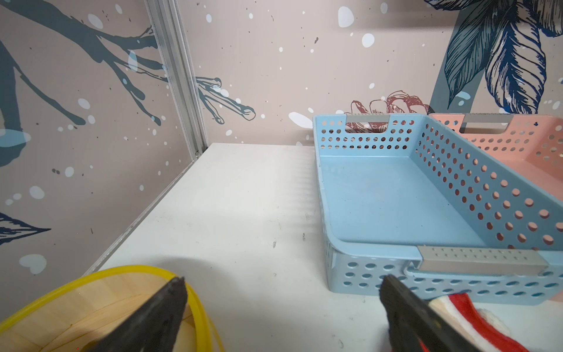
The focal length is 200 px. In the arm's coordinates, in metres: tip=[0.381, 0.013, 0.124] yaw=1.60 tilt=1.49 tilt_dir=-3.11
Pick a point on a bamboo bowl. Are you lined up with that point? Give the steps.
Bamboo bowl: pixel (91, 304)
Where the gripper would land if lowered vertically: below the picture
Error right in the picture ≈ -0.155 m
Error up in the picture ≈ 0.029 m
Picture right, in the arm's axes = (cos(yaw), sin(yaw)) = (cos(1.60), sin(1.60)) = (-0.029, 1.000)
Picture up, in the arm's axes = (-sin(yaw), cos(yaw)) = (-1.000, -0.029)
Move = error right · picture right + error up · picture up = -0.155 · (-0.029, 1.000) + 0.029 · (-1.000, -0.029) = (-0.025, -0.156) m
Target = tip + move = (0.381, 0.013) + (-0.025, -0.156) = (0.356, -0.143) m
Distance to move = √((-0.025)² + (-0.156)²) = 0.158 m
Lined up (within 0.02 m)? 0.158 ≥ 0.02, so no
